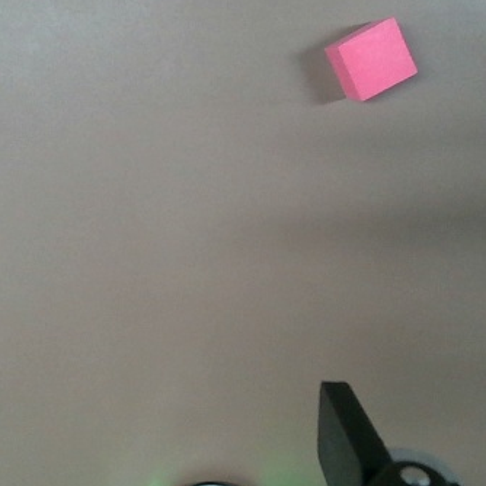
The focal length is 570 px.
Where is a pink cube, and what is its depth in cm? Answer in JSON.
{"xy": [370, 58], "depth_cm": 53.7}
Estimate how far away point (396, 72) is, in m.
0.538
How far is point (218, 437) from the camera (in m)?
0.703
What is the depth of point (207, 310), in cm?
66.4
